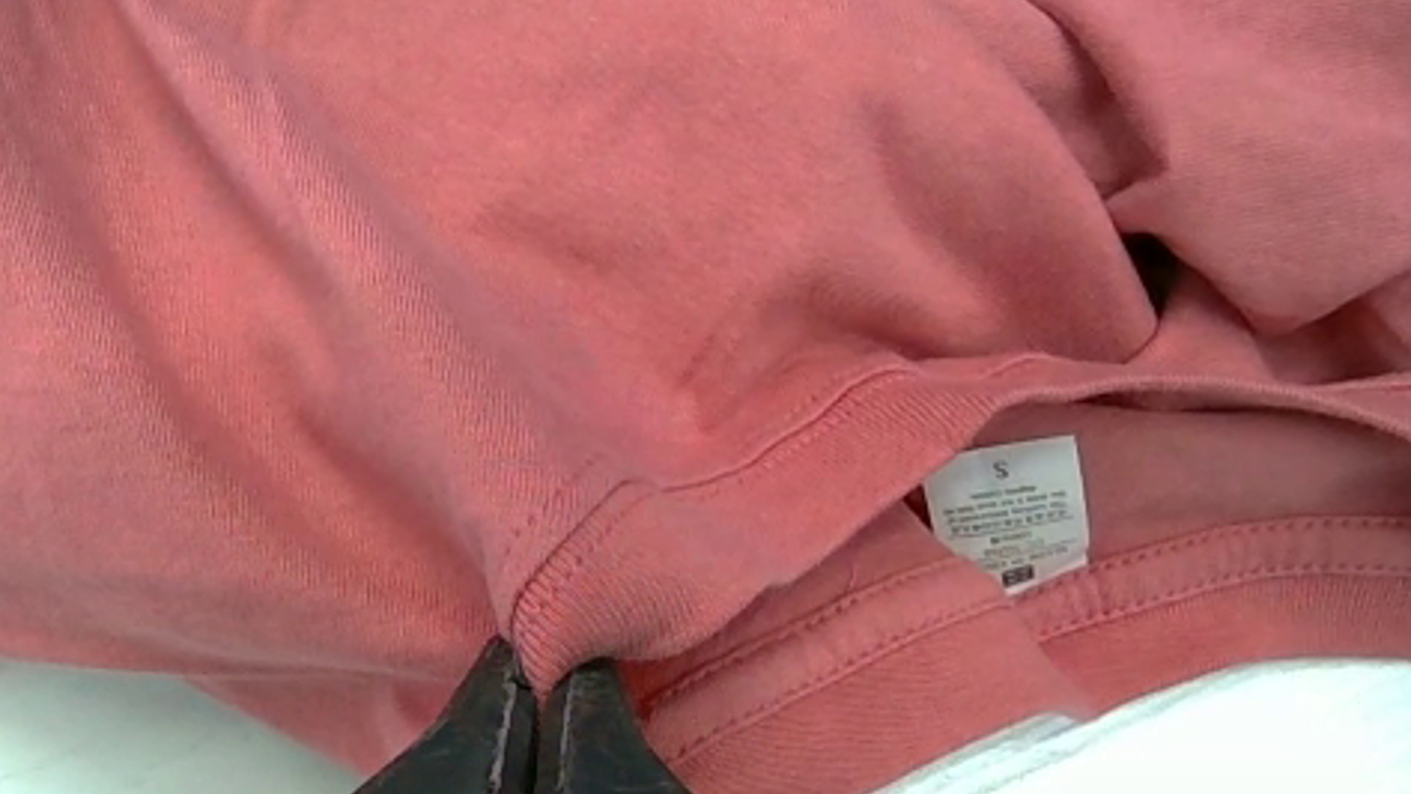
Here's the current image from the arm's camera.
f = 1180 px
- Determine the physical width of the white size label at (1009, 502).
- Around 2.6 cm, I'd say.
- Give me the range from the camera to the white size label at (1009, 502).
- It's about 19.5 cm away.
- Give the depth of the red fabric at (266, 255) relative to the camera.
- It's roughly 15.9 cm from the lens.
